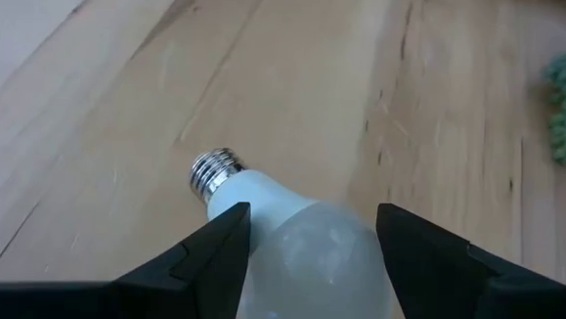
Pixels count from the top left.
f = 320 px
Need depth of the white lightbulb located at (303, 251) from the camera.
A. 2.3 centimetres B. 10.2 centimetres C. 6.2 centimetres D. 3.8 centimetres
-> B.
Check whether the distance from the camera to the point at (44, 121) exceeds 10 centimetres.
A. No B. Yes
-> B.
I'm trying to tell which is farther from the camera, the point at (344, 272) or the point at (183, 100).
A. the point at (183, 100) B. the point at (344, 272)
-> A.
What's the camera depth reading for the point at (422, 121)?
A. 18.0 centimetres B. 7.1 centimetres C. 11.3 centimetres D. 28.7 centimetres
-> A.
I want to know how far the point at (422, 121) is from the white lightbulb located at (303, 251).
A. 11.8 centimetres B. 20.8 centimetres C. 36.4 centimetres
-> A.
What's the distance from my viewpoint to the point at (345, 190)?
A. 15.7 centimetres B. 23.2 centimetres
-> A.
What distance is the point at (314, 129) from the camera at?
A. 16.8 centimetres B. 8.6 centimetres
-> A.
